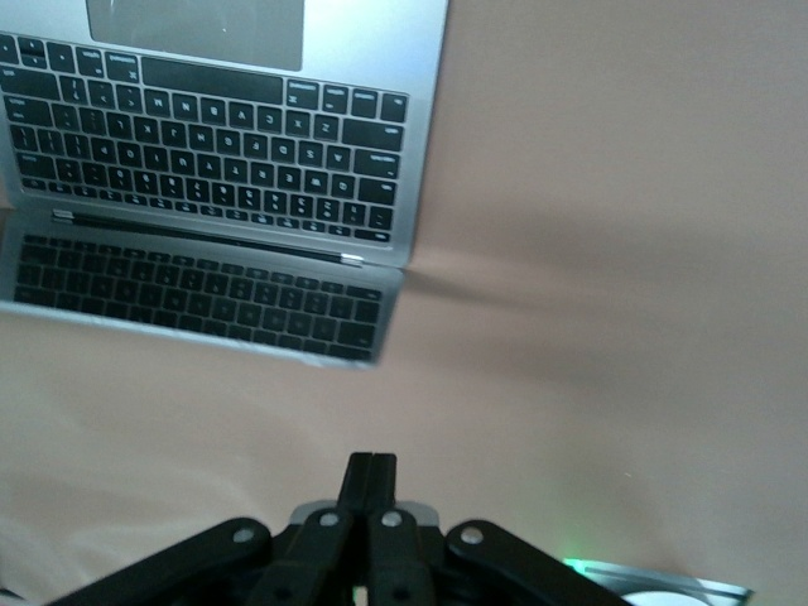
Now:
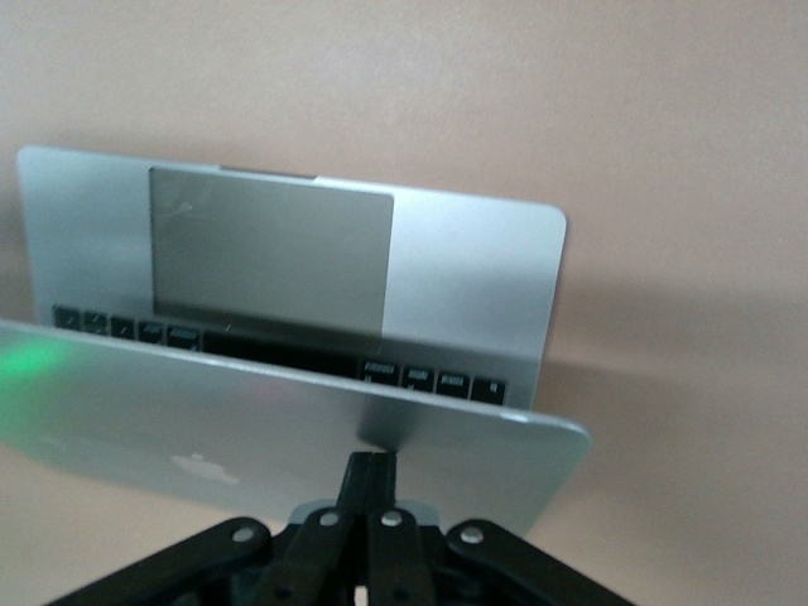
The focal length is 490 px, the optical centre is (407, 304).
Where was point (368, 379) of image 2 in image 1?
[292, 97]
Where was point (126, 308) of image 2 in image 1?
[62, 30]
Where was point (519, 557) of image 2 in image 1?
on the gripper
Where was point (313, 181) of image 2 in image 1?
out of view
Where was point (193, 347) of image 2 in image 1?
[133, 73]
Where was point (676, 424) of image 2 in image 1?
[542, 137]
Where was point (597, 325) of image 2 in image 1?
[483, 45]
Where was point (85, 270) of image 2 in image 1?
out of view
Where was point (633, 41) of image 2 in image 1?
out of view
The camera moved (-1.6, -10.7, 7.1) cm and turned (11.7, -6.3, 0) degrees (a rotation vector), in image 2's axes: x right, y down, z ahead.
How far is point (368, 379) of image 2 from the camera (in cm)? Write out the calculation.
Match in image 1: (292, 97)
Lens distortion: small
Corrected for the turn = (292, 97) rotated by (-11.7, 6.3, 0) degrees = (353, 210)
Parallax in y = 210 - 379 = -169 px
Pixels from centre = 210 - 304 = -94 px
Depth = (focal length · move down - pixels from centre · move ahead) / parallax = (490 · (-10.7) - (-94) · 7.1) / (-169) = (-5243 - (-667.4)) / (-169) = -4575.6 / (-169) = 27.1 cm
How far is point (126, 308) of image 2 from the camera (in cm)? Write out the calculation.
Match in image 1: (62, 30)
Lens distortion: small
Corrected for the turn = (62, 30) rotated by (-11.7, 6.3, 0) degrees = (161, 162)
Parallax in y = 162 - 308 = -146 px
Pixels from centre = 162 - 304 = -142 px
Depth = (focal length · move down - pixels from centre · move ahead) / parallax = (490 · (-10.7) - (-142) · 7.1) / (-146) = (-5243 - (-1008.2)) / (-146) = -4234.8 / (-146) = 29.0 cm
